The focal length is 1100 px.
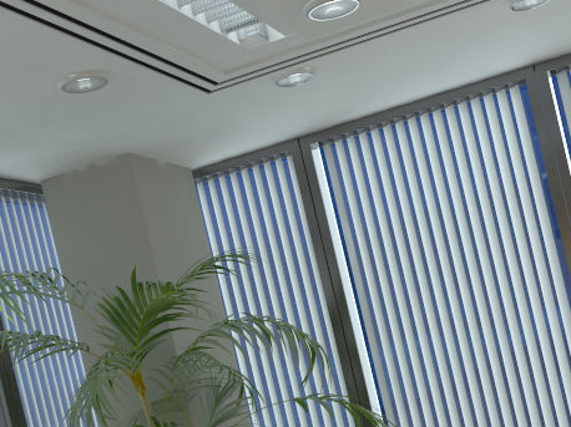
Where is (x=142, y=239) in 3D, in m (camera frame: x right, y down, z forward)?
(-0.82, 0.16, 6.47)

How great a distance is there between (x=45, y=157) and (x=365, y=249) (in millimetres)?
2000

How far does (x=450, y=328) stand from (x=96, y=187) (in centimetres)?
226

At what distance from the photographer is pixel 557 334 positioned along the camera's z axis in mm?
6483

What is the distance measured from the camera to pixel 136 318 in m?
5.48

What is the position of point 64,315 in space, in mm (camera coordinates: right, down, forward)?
(-1361, 635, 6904)

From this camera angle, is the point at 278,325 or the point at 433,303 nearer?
the point at 278,325

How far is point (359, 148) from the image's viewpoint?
7.09 meters

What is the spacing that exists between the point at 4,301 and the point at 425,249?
252 centimetres

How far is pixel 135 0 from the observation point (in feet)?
14.4

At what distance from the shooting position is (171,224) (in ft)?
22.2

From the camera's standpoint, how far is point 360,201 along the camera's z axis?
706 cm

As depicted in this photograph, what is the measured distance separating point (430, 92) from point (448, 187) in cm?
59

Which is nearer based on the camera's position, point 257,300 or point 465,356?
point 465,356

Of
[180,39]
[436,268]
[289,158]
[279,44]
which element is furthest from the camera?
[289,158]

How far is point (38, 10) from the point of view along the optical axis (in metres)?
4.24

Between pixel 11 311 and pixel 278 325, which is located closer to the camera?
pixel 278 325

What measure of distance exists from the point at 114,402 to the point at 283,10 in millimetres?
3051

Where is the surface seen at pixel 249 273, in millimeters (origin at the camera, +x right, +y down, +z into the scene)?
(-233, 393, 7298)

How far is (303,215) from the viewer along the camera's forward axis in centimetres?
714

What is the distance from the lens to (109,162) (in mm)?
6577

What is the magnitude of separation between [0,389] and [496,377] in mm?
2890

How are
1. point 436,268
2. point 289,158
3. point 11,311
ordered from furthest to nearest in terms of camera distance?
point 289,158
point 436,268
point 11,311
